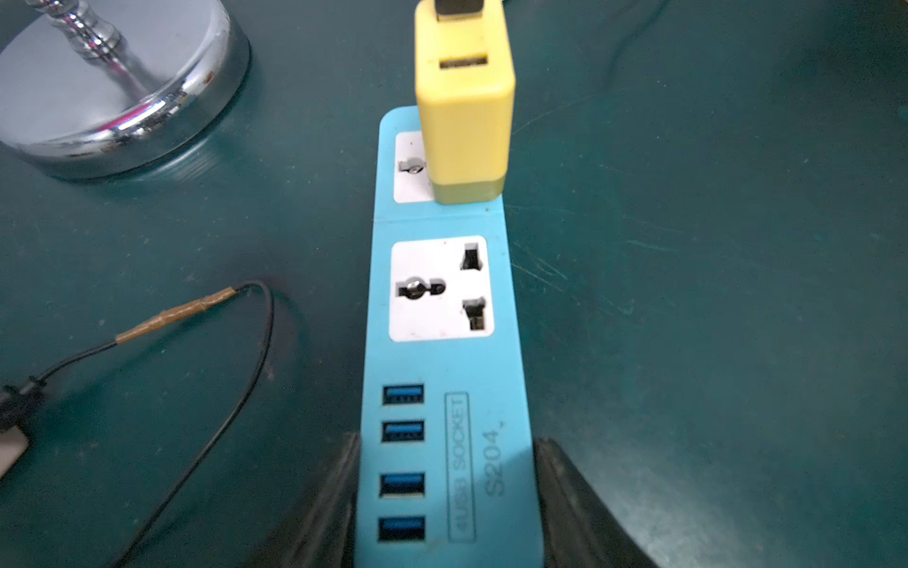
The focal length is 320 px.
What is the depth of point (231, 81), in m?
0.19
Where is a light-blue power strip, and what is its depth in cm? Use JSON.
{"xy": [446, 500], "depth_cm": 7.1}
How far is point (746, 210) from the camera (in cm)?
13.7
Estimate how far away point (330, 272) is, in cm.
14.2
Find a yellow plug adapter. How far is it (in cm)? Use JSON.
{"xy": [465, 66], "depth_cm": 7.7}
